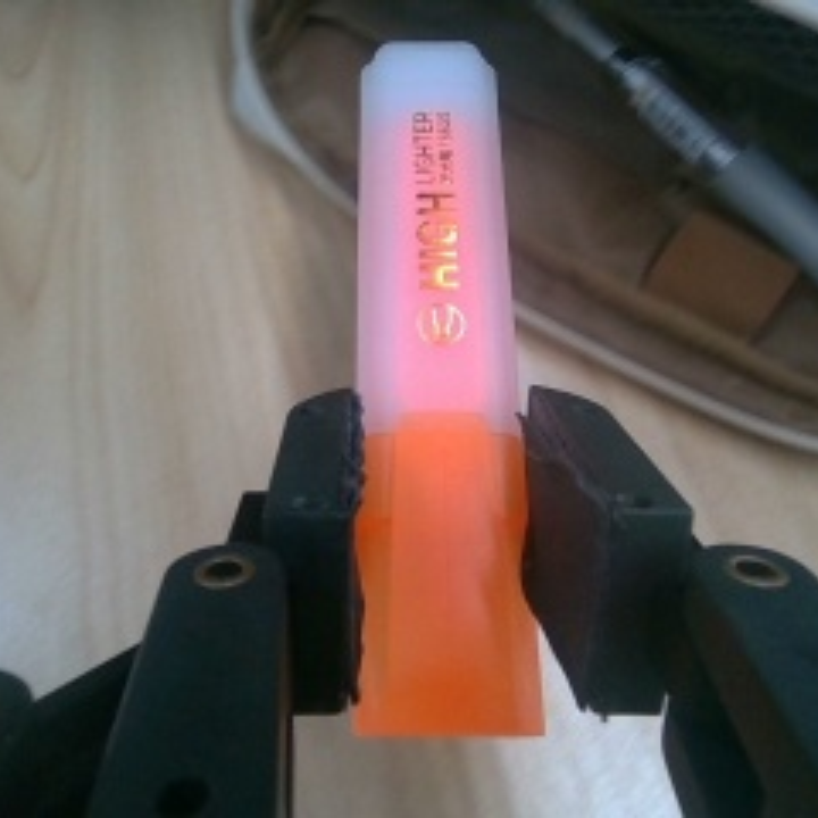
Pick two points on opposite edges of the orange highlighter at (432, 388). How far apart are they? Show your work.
Real size ~ 2.0 cm
Opposite edges: (359, 388), (516, 388)
Apparent size = 516 - 359 = 157 px
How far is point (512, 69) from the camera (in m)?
0.189
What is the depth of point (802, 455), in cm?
15.5
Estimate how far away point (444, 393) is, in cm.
9.2
